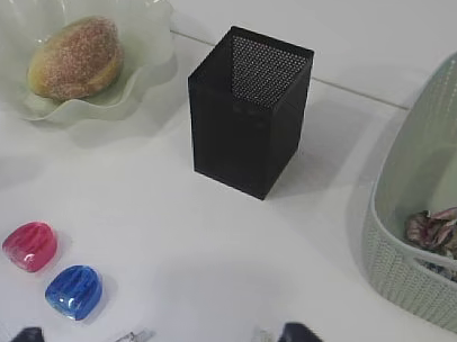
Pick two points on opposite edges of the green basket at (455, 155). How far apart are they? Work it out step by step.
Physical size ≈ 19.6 cm
Edges: (441, 65), (441, 325)
Apparent size = 325 - 65 = 260 px
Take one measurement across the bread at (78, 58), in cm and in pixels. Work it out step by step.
Physical size ≈ 9.8 cm
Edges: (28, 71), (121, 48)
Apparent size = √((121 - 28)² + (71 - 48)²) = 96 px
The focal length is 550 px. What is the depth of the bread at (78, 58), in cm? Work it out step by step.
Depth = focal length · physical size / apparent size = 550 · 9.8 / 96 = 56.1 cm
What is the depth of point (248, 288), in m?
0.43
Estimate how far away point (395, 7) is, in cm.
61.0
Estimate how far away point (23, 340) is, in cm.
10.9
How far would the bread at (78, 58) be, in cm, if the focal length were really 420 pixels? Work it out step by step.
Depth = focal length · physical size / apparent size = 420 · 9.8 / 96 = 42.9 cm
